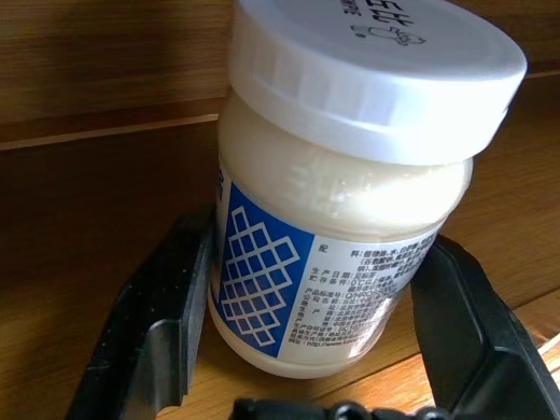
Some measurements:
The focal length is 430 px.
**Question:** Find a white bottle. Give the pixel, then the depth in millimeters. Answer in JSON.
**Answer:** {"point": [352, 181], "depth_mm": 69}

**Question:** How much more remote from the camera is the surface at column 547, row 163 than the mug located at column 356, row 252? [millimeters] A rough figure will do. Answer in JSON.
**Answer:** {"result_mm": null}

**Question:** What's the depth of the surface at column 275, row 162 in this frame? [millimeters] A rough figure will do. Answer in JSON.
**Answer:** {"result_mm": 71}

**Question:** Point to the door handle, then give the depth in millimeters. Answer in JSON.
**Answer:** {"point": null, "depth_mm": null}

